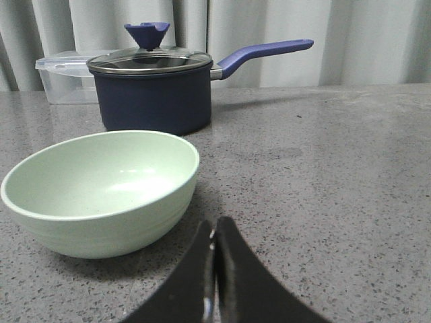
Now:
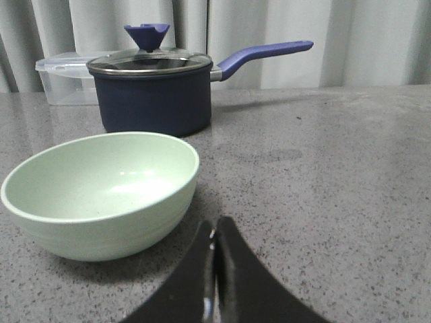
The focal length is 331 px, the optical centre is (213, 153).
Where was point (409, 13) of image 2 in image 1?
[409, 11]
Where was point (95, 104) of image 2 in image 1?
[96, 103]
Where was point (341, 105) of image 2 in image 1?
[341, 104]
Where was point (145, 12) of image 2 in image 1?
[145, 11]
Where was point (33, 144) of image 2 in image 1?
[33, 142]
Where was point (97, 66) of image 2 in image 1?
[97, 64]
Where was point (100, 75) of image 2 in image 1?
[100, 74]
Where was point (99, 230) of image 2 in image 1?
[99, 227]
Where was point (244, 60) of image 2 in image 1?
[244, 58]
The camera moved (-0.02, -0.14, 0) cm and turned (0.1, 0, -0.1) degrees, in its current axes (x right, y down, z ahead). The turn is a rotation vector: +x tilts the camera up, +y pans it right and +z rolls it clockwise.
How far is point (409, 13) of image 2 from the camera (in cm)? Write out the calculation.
Same point in image 1: (409, 11)
Lens distortion: small
With the camera's turn undone = (409, 11) rotated by (-0.1, 0, 0.1) degrees = (409, 12)
Shift in y = 12 - 13 = -1 px, too small to triangulate
Depth by eye ~ 61.0 cm
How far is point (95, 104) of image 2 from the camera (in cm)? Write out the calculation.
Same point in image 1: (96, 103)
Lens distortion: small
With the camera's turn undone = (96, 103) rotated by (-0.1, 0, 0.1) degrees = (96, 103)
Shift in x = 96 - 95 = 1 px, too small to triangulate
Depth by eye ~ 58.8 cm
